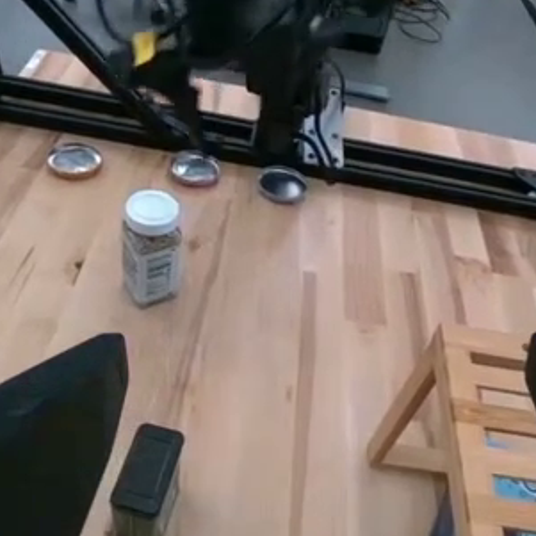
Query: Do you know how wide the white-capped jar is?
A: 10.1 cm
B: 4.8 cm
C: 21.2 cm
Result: B
